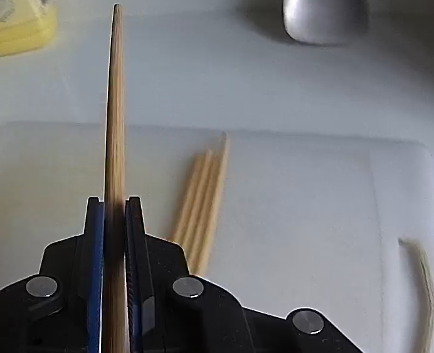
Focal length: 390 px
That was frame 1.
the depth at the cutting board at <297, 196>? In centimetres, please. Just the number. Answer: 27.9
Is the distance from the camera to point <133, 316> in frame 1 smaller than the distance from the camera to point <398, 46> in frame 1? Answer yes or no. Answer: yes
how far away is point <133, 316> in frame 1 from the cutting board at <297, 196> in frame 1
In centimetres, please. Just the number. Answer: 21.7
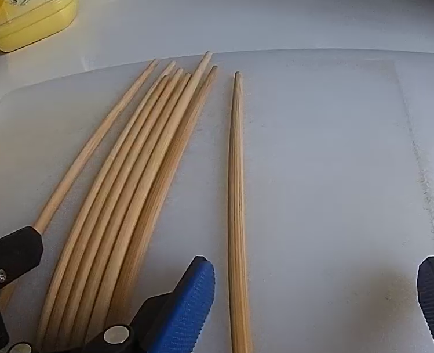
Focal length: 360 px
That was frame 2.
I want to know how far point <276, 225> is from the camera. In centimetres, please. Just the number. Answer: 14.0
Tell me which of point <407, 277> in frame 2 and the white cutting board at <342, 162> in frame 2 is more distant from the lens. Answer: white cutting board at <342, 162> in frame 2
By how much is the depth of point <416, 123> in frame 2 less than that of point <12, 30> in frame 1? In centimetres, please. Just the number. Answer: 23.1
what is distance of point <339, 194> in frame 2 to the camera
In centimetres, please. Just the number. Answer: 14.2
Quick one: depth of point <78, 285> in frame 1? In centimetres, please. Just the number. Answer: 8.0
